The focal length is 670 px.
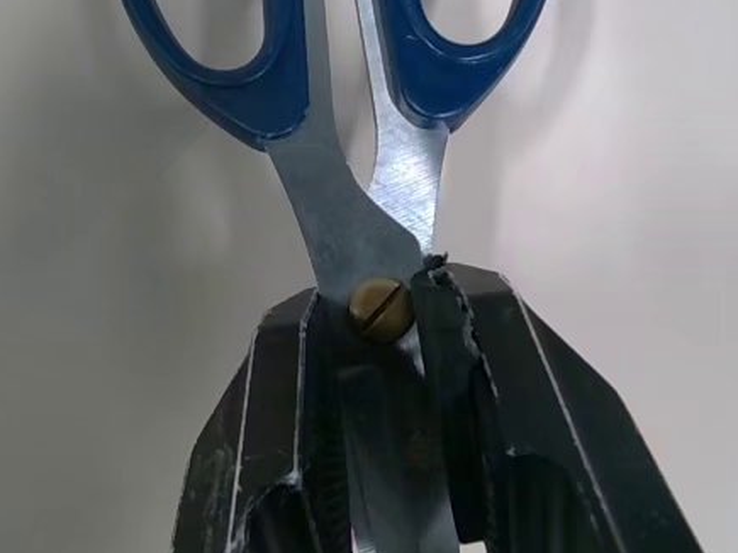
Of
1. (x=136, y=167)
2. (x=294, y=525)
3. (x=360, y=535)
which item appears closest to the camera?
(x=294, y=525)

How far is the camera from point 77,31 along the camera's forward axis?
139 mm

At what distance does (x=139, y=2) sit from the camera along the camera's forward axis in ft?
0.331

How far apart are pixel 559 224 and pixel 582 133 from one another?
0.021 meters

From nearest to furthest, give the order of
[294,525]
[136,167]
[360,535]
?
[294,525] < [360,535] < [136,167]

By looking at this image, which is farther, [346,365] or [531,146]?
[531,146]

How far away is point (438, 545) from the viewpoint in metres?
0.085

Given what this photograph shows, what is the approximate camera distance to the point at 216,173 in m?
0.136

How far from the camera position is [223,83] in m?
0.096

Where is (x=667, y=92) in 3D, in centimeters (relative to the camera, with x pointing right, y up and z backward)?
(6.4, 4.0, -14.8)

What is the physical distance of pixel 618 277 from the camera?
137mm

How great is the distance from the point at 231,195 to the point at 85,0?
56mm

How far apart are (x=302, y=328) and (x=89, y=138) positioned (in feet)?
0.264

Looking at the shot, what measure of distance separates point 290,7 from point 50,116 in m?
0.067

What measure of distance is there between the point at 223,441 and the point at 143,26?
0.067m

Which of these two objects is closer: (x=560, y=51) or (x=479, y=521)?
(x=479, y=521)

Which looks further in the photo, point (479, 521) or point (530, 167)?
point (530, 167)

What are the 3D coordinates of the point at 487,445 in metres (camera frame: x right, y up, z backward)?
(0.012, -0.017, -0.068)

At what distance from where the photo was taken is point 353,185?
0.098 metres

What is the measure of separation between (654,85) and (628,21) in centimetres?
1.6

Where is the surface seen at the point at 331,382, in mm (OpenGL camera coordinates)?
(-5, -13, -84)

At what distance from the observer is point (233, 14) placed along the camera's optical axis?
14.2 cm

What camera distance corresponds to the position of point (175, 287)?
0.425ft
